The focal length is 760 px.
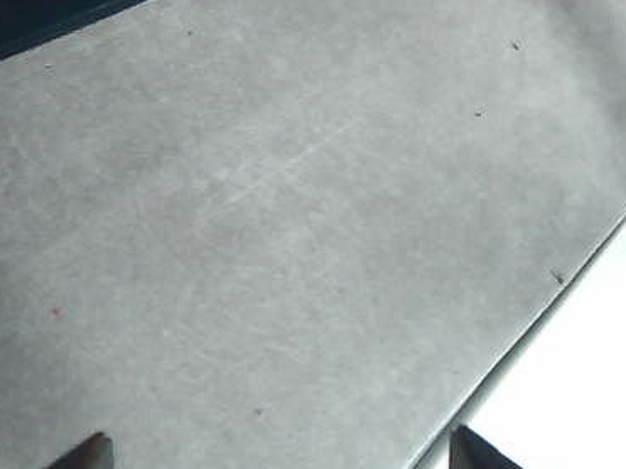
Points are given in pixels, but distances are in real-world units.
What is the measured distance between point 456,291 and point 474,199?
0.061m

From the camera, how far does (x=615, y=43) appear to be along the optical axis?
564 millimetres

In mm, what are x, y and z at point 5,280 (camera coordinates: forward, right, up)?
(291, -118, -18)

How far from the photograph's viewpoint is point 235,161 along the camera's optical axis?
36.5 centimetres

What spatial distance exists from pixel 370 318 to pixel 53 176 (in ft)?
0.518

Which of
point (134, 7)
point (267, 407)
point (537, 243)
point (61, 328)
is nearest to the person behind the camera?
point (61, 328)

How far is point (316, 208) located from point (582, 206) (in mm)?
188

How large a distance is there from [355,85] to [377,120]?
2.3 centimetres

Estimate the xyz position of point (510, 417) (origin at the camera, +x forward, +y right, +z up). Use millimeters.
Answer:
(377, 97, -90)

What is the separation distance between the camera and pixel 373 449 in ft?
1.110

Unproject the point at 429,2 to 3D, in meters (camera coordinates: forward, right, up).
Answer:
(0.484, 0.071, 0.143)

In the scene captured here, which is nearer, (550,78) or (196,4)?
(196,4)

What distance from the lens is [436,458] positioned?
0.347 meters

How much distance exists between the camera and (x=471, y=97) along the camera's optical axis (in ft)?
1.532

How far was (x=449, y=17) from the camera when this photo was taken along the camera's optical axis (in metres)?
0.487

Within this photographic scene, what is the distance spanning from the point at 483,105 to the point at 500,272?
110 millimetres

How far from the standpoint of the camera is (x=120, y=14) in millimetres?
368

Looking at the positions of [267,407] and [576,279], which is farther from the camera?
[576,279]

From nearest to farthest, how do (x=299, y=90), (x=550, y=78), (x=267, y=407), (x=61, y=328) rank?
(x=61, y=328) < (x=267, y=407) < (x=299, y=90) < (x=550, y=78)

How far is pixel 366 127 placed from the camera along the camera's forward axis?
415mm

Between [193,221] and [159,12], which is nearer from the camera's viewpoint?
[193,221]

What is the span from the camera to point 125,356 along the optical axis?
30.2 cm

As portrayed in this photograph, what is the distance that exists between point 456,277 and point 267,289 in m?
0.111
